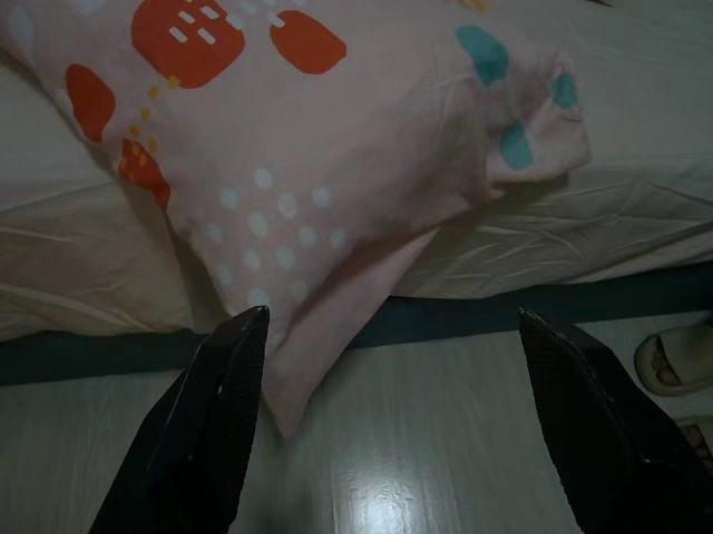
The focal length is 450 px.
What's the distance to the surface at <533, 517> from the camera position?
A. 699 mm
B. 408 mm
A. 699 mm
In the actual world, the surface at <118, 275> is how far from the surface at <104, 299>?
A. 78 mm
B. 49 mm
B. 49 mm
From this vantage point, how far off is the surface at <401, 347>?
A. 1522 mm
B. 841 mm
B. 841 mm
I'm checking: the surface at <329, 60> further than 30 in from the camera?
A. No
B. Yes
A. No
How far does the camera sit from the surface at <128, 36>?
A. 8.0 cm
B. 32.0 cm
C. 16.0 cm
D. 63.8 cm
B. 32.0 cm
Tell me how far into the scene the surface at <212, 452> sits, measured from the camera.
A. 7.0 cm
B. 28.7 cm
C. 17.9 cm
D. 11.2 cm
A. 7.0 cm
